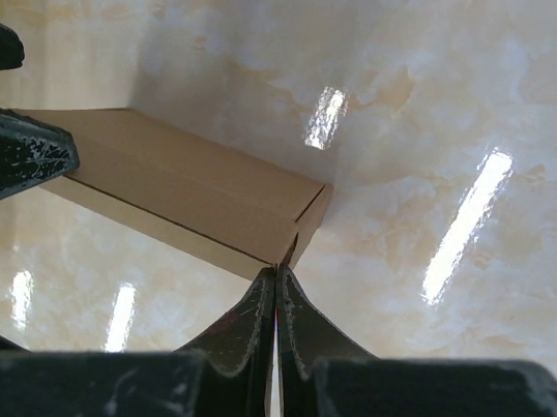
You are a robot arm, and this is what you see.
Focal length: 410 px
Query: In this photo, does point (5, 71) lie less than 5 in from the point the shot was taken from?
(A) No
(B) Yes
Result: (A) No
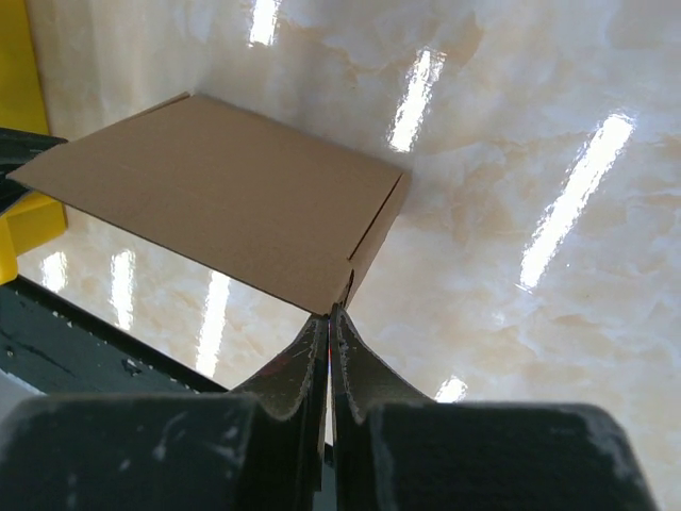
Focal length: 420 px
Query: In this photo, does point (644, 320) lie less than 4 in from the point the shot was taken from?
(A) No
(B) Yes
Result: (A) No
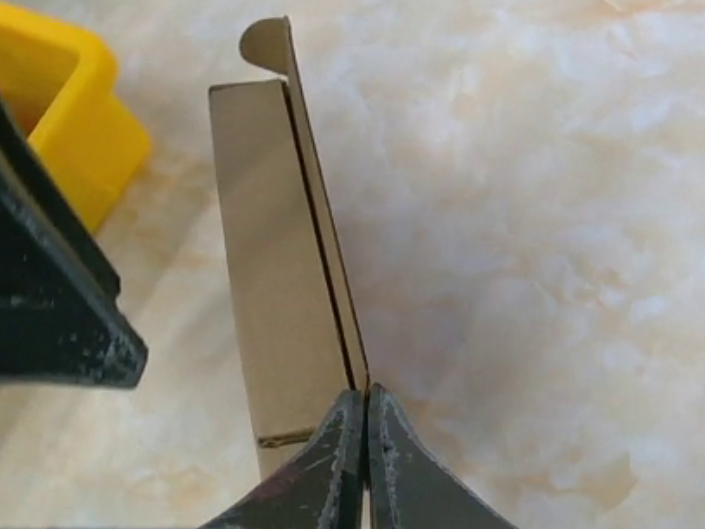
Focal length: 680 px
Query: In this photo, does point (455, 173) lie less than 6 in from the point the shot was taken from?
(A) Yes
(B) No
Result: (B) No
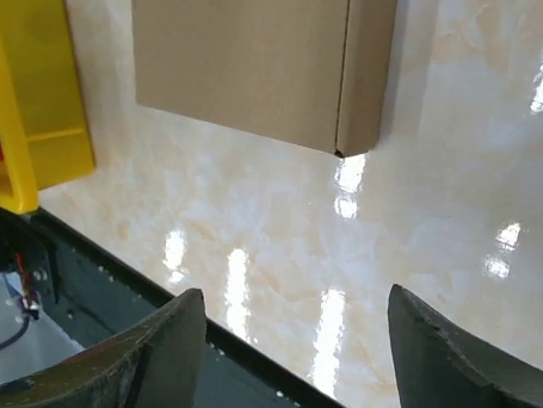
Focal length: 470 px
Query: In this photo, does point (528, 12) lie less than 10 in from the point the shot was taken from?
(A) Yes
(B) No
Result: (A) Yes
